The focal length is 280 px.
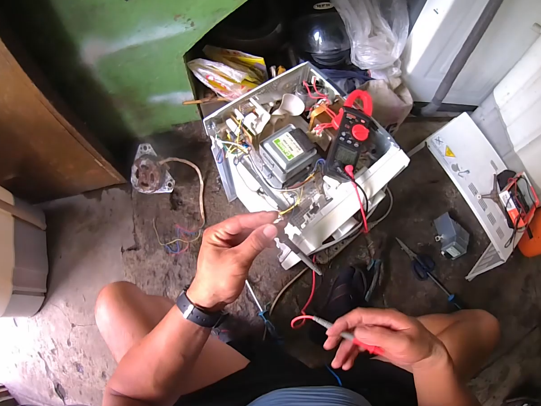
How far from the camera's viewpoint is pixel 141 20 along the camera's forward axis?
17.05 inches

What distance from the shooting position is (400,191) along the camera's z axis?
3.017 ft

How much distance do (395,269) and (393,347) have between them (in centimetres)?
62.0

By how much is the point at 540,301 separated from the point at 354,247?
3.521 ft

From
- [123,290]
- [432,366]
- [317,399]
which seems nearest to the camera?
[432,366]

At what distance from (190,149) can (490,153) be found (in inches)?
40.34

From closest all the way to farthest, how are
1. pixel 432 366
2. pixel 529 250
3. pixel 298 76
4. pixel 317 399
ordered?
pixel 432 366
pixel 317 399
pixel 298 76
pixel 529 250

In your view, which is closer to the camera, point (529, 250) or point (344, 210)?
point (344, 210)

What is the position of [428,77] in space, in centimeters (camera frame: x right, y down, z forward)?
(53.3, -42.8, 75.7)

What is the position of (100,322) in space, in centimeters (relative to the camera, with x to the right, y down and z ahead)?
(-29.1, 20.3, 37.2)

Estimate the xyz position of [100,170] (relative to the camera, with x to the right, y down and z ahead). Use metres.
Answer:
(-0.553, -0.100, 0.767)

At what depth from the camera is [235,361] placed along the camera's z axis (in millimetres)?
469

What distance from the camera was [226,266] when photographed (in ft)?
1.03

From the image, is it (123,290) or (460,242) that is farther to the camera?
(460,242)

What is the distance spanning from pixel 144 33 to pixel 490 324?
990mm

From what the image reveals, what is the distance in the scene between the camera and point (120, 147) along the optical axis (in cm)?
95.4

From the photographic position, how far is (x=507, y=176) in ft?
2.13

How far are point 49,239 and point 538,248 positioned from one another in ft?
6.26

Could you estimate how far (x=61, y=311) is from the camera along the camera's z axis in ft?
2.40

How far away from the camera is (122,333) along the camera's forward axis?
14.28 inches

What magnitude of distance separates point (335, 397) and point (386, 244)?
0.60 metres

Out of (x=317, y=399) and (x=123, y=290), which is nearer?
(x=317, y=399)

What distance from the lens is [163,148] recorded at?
0.90 metres
